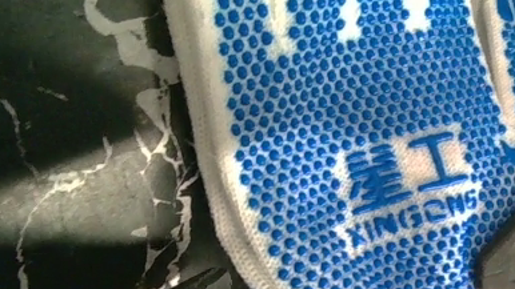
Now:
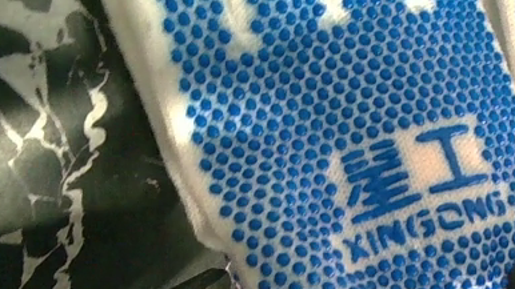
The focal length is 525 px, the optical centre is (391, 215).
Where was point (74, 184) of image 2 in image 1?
[185, 191]
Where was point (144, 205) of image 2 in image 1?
hidden
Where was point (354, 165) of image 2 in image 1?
moved
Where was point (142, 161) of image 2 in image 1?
hidden
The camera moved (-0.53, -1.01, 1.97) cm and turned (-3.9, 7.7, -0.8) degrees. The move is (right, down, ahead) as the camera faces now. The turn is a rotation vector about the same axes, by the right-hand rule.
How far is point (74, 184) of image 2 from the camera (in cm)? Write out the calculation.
Match in image 1: (185, 191)
Lens distortion: small
Without the rotation = (185, 191) rotated by (3.9, -7.7, 0.8) degrees = (98, 149)
Shift in y = 149 - 184 = -35 px
Pixels from centre = 149 - 215 = -66 px
Depth = (focal length * move down - pixels from centre * move ahead) / shift = (525 * (-1.01) - (-66) * 1.97) / (-35) = (-530.25 - (-130.02)) / (-35) = -400.23 / (-35) = 11.4 cm
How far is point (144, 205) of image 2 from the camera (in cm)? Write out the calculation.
Match in image 1: hidden, so can't triangulate
Estimated depth ~ 13.7 cm
